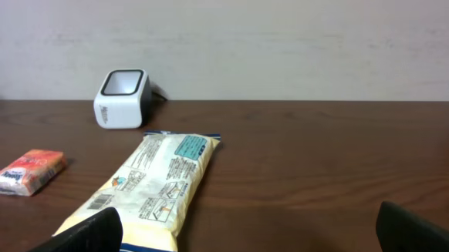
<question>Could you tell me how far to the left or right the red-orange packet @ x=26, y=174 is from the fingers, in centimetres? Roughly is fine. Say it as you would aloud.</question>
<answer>left twenty-nine centimetres</answer>
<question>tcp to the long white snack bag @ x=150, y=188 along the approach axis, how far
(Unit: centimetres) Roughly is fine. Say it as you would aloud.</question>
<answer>seventeen centimetres</answer>
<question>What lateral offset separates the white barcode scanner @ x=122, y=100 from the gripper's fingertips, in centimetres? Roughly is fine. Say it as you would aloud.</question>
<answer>left twenty-three centimetres</answer>
